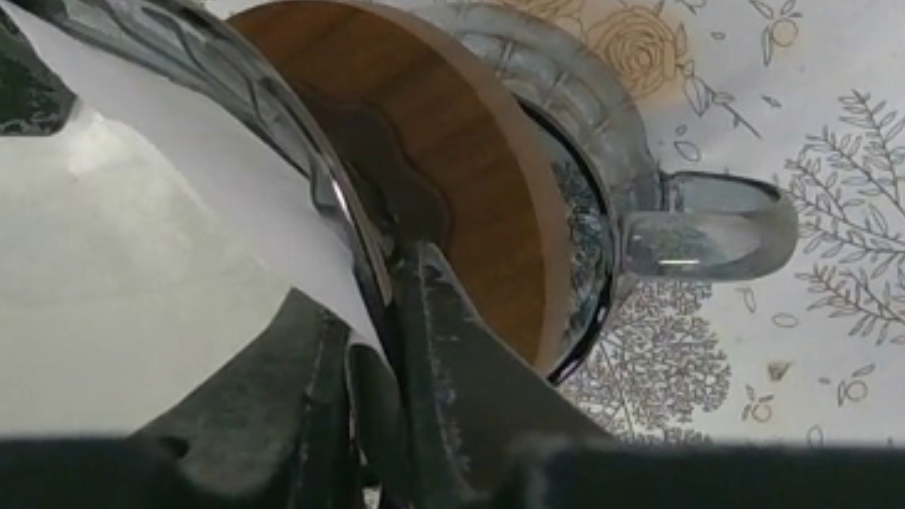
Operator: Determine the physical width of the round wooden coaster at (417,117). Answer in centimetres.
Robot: 3.1 centimetres
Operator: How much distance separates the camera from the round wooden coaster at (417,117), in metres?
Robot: 0.172 metres
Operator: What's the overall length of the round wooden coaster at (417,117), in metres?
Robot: 0.074 metres
